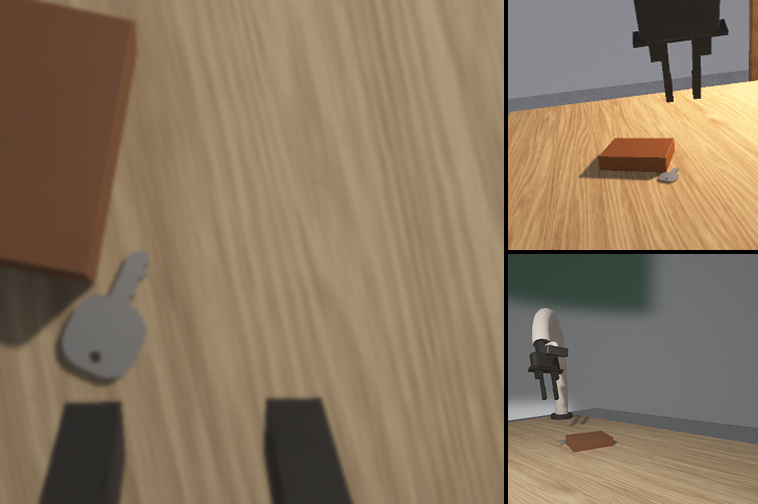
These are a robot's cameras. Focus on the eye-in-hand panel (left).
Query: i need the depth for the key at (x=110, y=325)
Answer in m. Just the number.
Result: 0.222
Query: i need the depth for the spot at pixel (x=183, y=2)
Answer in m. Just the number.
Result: 0.244
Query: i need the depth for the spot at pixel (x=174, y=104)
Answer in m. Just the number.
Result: 0.239
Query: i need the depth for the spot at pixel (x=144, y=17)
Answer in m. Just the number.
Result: 0.242
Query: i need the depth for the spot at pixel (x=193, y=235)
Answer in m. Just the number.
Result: 0.233
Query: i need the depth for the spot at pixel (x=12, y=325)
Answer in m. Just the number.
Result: 0.221
